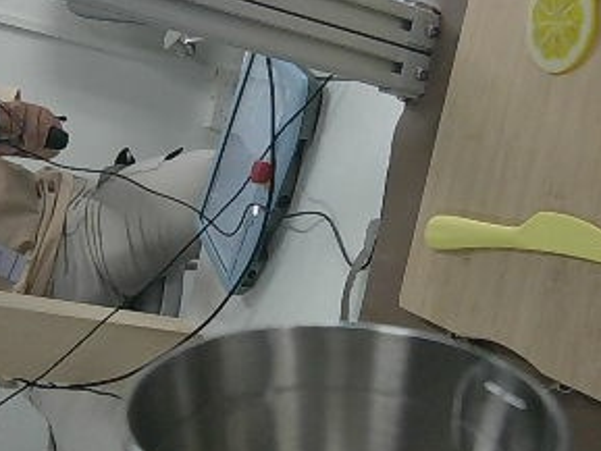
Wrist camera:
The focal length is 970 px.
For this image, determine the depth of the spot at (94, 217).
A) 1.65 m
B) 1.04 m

A) 1.65 m

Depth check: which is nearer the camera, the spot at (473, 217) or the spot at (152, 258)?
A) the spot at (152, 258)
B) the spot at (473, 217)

B) the spot at (473, 217)

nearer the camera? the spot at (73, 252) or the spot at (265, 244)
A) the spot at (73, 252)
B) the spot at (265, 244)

B) the spot at (265, 244)

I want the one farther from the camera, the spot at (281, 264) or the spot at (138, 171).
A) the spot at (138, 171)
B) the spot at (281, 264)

A) the spot at (138, 171)

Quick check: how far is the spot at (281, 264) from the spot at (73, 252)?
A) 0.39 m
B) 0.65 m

B) 0.65 m

